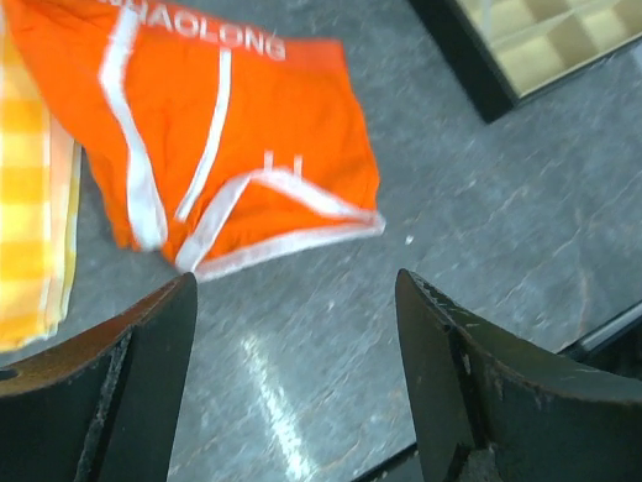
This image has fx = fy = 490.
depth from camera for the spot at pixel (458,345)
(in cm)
About 9.4 cm
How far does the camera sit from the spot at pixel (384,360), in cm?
About 39.6 cm
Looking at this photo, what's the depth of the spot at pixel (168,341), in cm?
About 11.6 cm
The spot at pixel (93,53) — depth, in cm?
About 31.4 cm
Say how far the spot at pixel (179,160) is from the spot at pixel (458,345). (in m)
About 0.305 m
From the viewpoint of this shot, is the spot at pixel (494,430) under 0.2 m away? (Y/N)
Y
